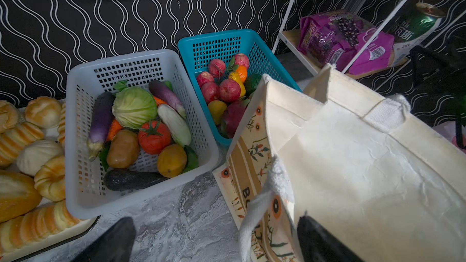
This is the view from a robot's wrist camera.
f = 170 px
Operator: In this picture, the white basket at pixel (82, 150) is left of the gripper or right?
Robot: Left
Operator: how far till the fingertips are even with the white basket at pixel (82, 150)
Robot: 227 mm
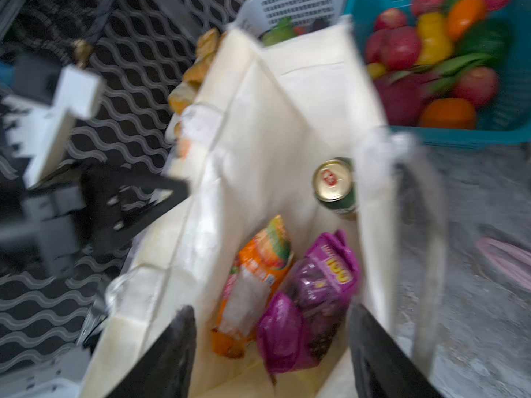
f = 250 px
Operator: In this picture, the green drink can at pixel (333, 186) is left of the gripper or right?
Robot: Right
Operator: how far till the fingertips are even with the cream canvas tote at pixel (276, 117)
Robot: 233 mm
